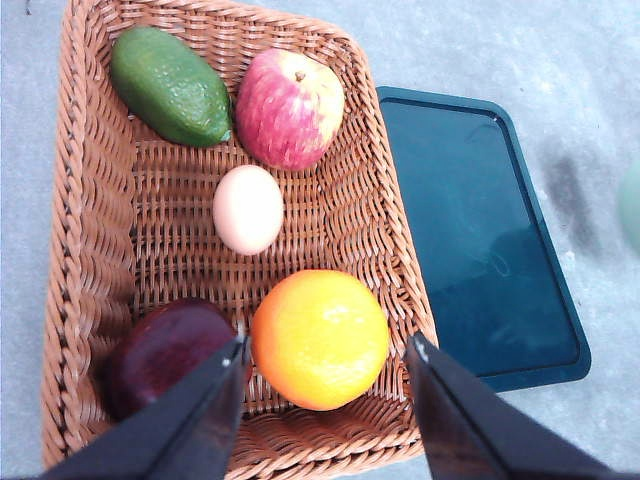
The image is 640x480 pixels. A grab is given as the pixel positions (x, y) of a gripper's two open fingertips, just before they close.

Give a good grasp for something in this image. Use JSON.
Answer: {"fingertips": [[193, 212], [289, 228]]}

